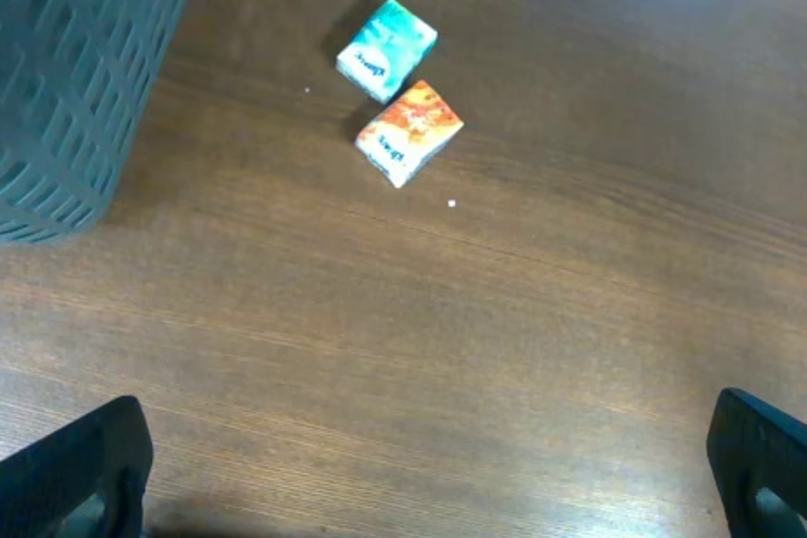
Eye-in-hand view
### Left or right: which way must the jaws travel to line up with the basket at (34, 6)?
Left

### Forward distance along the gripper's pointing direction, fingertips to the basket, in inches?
~7.5 inches

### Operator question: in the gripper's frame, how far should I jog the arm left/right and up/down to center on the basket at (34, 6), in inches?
6.9 inches left and 1.9 inches up

